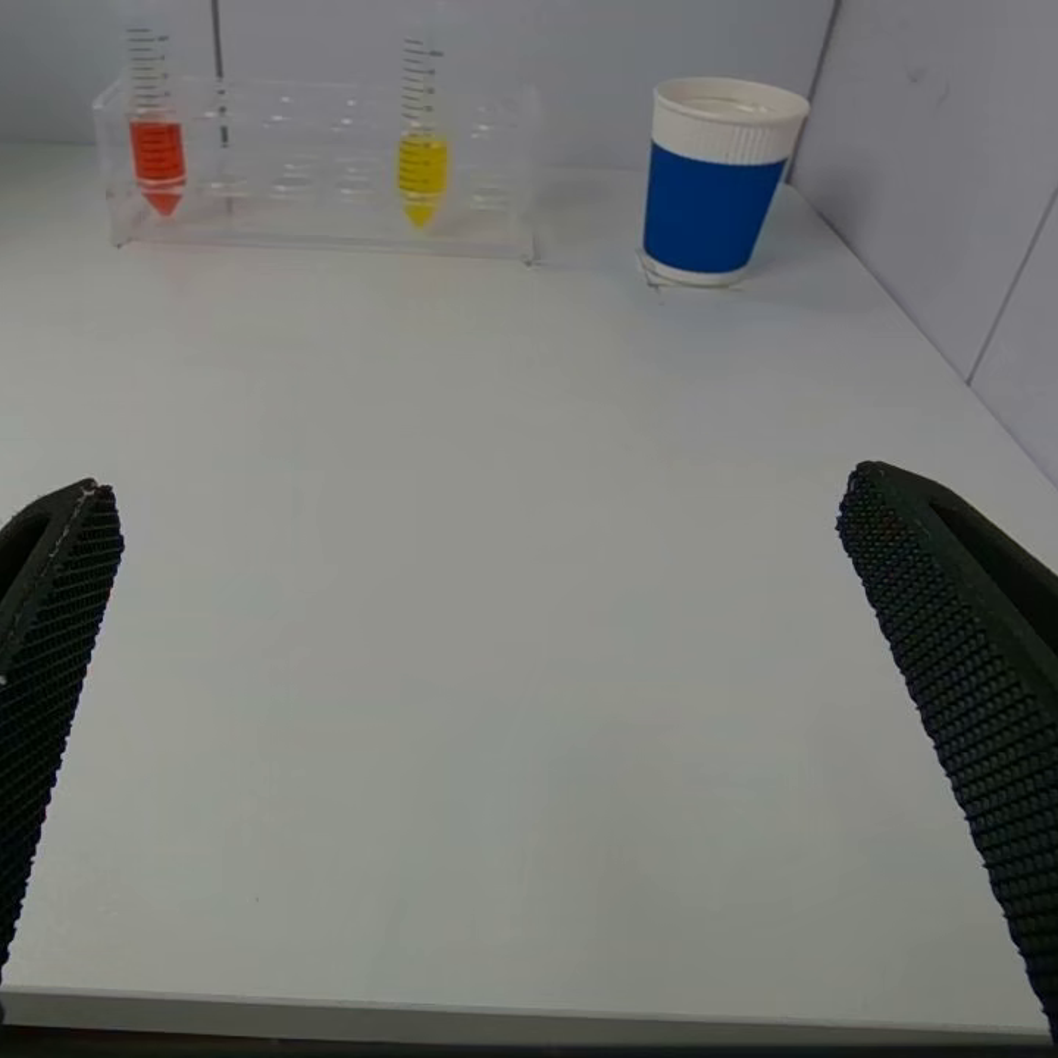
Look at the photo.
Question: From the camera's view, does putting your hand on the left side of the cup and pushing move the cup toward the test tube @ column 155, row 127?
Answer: No

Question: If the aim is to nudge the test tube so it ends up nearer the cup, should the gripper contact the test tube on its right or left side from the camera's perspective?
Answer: Left

